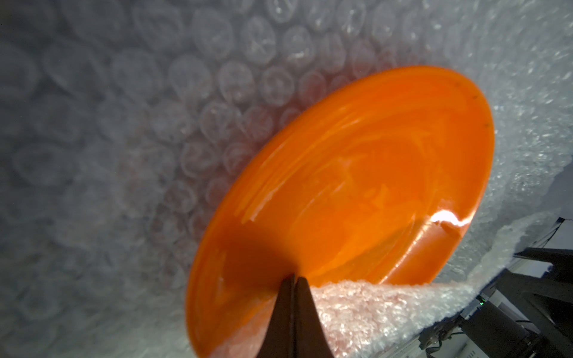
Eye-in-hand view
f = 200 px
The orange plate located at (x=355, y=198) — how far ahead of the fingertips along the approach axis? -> Estimated 13 millimeters.
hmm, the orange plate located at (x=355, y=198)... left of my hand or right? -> Looks like right.
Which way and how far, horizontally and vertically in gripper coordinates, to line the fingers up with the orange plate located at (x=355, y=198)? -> Move the gripper 30 millimeters right and 40 millimeters up.
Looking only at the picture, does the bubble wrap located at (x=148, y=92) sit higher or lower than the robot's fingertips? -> The bubble wrap located at (x=148, y=92) is higher in the picture.
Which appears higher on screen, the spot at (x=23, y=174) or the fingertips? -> The spot at (x=23, y=174) is higher in the shot.
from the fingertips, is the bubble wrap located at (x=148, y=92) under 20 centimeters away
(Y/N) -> Y
